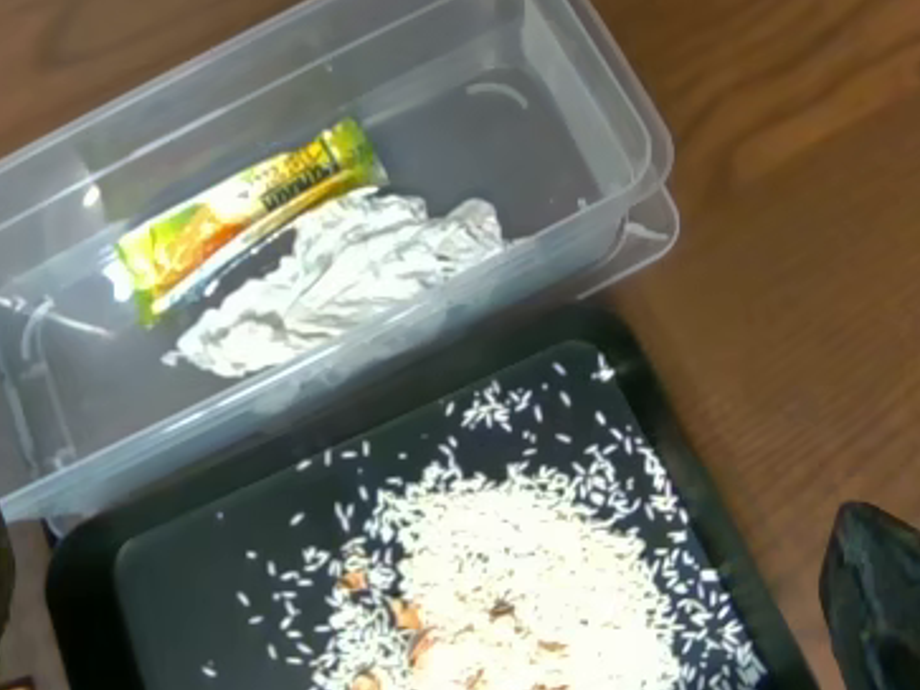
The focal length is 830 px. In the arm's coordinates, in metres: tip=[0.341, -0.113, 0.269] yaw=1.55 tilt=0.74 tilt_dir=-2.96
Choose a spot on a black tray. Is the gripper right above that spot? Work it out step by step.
Black tray: pixel (150, 574)
Spot straight below the gripper: (526, 535)
Offset right in the picture ~ -0.171 m
Offset up in the picture ~ -0.019 m
Picture right, in the arm's axes = (cos(yaw), sin(yaw)) = (cos(1.55), sin(1.55)) = (0.021, 1.000)
Picture up, in the arm's axes = (-sin(yaw), cos(yaw)) = (-1.000, 0.021)
Move = offset right * picture right + offset up * picture up = -0.171 * (0.021, 1.000) + (-0.019) * (-1.000, 0.021) = (0.015, -0.171) m
New position = tip + move = (0.341, -0.113) + (0.015, -0.171) = (0.356, -0.284) m
Distance to move = sqrt(0.015**2 + (-0.171)**2) = 0.172 m
Lined up (within 0.02 m)? 0.172 >= 0.02, so no
